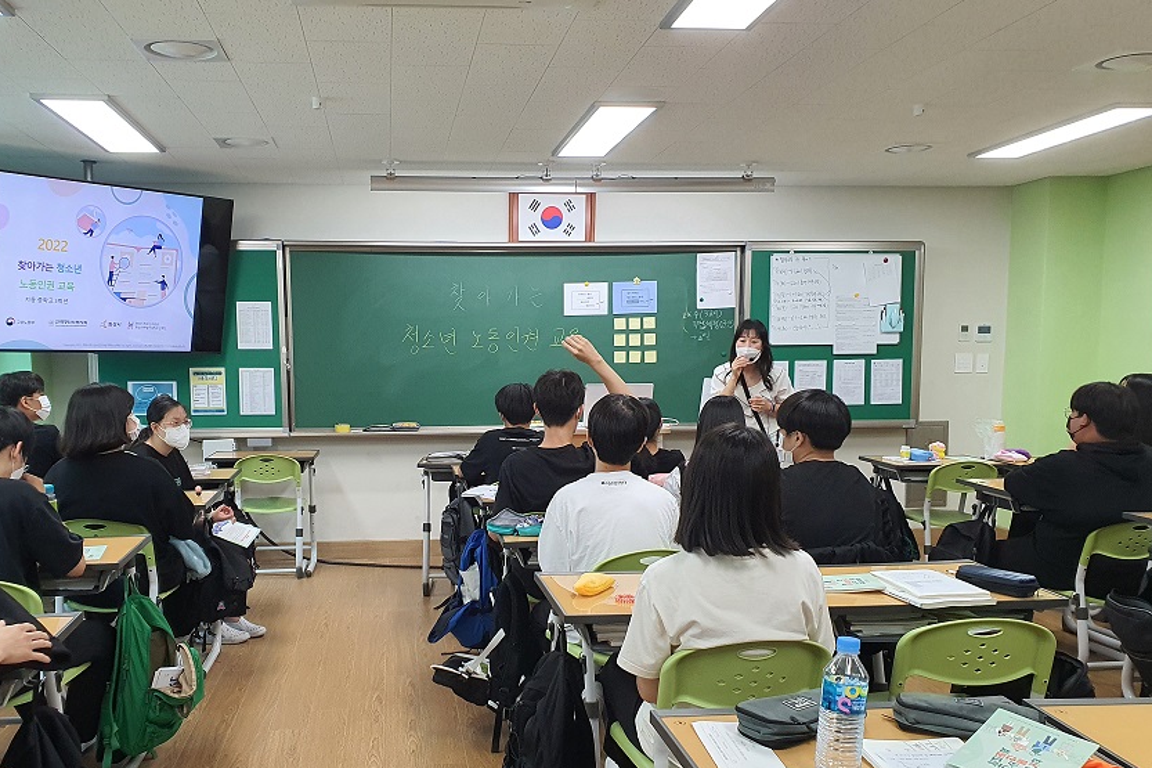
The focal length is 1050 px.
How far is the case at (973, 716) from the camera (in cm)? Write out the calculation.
Edges: (892, 711), (1041, 719)
Actual size ≈ 23.0 cm
Size in pixels = √((1041 - 892)² + (719 - 711)²) = 149 px
Distance from the camera = focal length · actual size / size in pixels = 1050 · 23.0 / 149 = 162.1 cm
